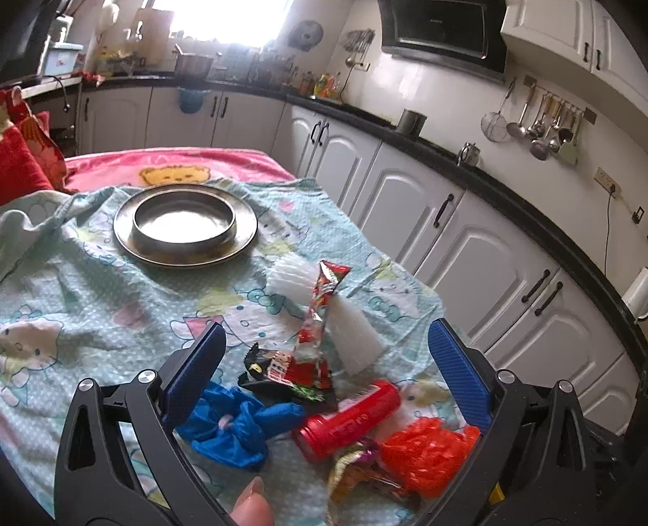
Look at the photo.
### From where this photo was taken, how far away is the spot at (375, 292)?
321 mm

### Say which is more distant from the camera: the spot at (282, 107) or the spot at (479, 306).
the spot at (282, 107)

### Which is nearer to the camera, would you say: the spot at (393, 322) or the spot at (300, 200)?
the spot at (393, 322)

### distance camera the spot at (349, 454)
130 mm

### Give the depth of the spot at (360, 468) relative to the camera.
121 mm

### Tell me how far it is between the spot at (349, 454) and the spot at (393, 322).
182 mm

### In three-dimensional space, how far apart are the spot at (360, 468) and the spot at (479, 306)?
738 mm

